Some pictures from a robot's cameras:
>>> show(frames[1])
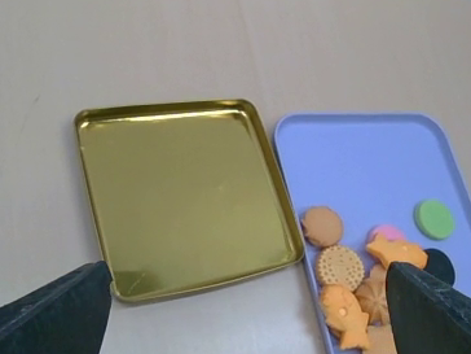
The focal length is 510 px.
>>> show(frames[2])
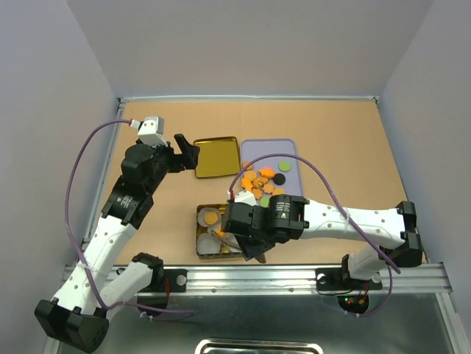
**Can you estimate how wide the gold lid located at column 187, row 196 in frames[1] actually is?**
0.178 m

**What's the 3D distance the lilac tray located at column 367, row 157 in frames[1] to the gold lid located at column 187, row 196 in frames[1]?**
0.206 m

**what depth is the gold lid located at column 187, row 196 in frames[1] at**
0.452 m

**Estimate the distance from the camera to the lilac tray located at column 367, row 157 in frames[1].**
0.543 m

